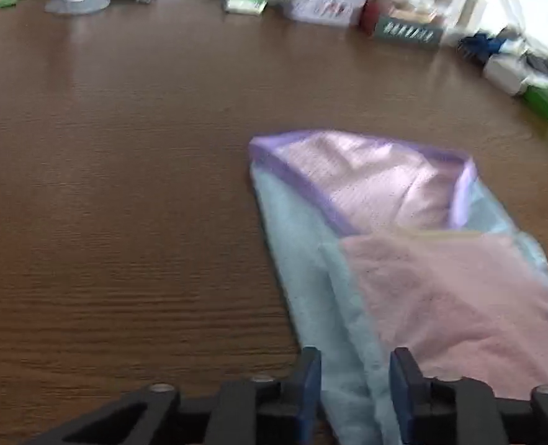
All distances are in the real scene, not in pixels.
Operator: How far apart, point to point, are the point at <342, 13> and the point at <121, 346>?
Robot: 530 millimeters
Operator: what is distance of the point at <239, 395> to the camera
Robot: 93 millimeters
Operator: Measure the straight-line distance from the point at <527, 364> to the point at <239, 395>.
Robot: 134 millimeters
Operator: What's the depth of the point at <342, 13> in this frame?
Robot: 568 millimeters
